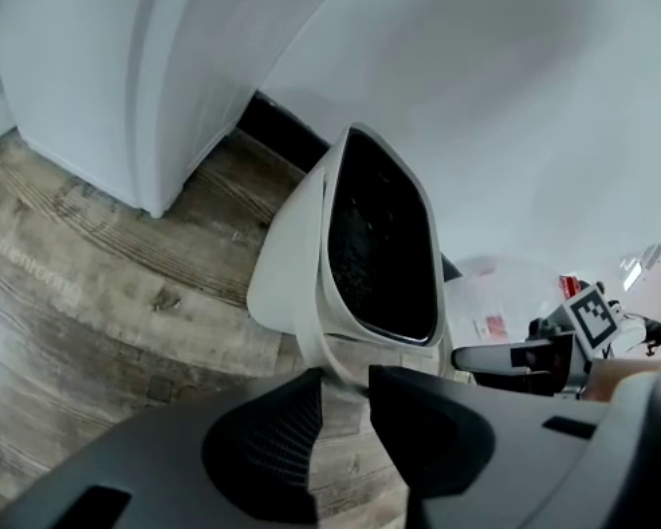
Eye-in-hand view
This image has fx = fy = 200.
> i need the depth for the spot at pixel (473, 160)
Answer in a sentence.
The range from the camera to the spot at pixel (473, 160) is 14.2 inches.
> Is the spot at pixel (508, 275) nearer the camera than the spot at pixel (527, 293) is?
no
> Quick one: the spot at pixel (397, 142) nearer the lens than the spot at pixel (195, 319)?
no
> Estimate how far from the lens the spot at pixel (346, 289) is. Answer in a sentence.
From the lens, the spot at pixel (346, 289) is about 9.5 inches away.
> Depth to the spot at pixel (361, 271), please. Answer in a sentence.
The camera is separated from the spot at pixel (361, 271) by 10.5 inches.
> Find the real distance, not the image one, between the spot at pixel (397, 142) and the spot at pixel (473, 160). Answer in a sentence.
distance from the spot at pixel (397, 142) to the spot at pixel (473, 160) is roughly 7.0 inches
> distance the spot at pixel (361, 271) and the spot at pixel (527, 293)
Answer in a sentence.
As the crow flies, the spot at pixel (361, 271) to the spot at pixel (527, 293) is 23.5 inches.
> Roughly how far is the spot at pixel (508, 275) from the spot at pixel (195, 319) in the actual scene? Answer in a sentence.
As the crow flies, the spot at pixel (508, 275) to the spot at pixel (195, 319) is 32.5 inches.
